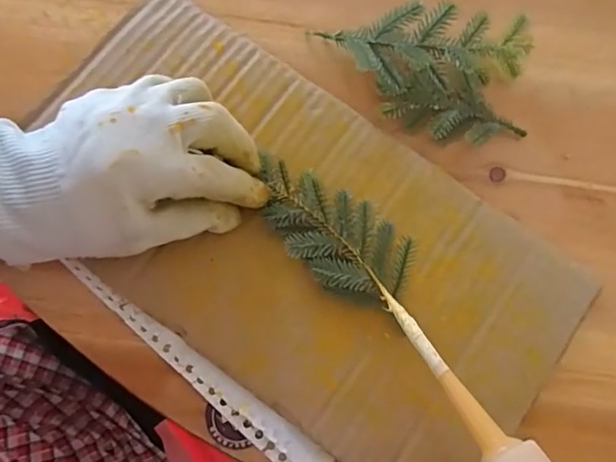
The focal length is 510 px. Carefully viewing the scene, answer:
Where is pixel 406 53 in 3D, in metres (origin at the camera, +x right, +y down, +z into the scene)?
(0.059, -0.107, 0.306)

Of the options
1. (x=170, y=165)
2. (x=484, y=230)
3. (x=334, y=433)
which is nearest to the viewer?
(x=170, y=165)

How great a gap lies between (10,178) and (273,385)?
0.164 meters

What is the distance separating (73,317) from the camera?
28.2cm

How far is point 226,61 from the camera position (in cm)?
31.3

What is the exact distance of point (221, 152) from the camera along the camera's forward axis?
0.865ft

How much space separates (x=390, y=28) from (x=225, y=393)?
0.232m

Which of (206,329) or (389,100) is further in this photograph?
(389,100)

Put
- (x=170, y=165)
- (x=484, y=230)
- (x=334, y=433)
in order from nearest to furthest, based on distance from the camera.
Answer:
(x=170, y=165) < (x=334, y=433) < (x=484, y=230)

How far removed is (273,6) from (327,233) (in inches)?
6.24

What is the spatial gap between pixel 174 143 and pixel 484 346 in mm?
196

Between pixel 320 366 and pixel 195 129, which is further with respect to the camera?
pixel 320 366

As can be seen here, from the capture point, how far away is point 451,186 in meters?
0.302

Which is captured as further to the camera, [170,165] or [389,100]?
[389,100]

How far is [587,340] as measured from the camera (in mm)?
289

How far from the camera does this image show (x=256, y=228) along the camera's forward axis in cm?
28.7

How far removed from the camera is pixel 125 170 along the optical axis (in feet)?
0.746

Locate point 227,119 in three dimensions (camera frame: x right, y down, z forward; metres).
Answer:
(-0.040, -0.055, 0.252)

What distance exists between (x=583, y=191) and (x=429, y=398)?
159 millimetres

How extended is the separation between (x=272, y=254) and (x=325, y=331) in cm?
5.1

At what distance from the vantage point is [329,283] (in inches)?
10.81

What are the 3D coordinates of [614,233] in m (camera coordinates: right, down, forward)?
(0.183, 0.002, 0.304)

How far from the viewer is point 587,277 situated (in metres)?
0.292
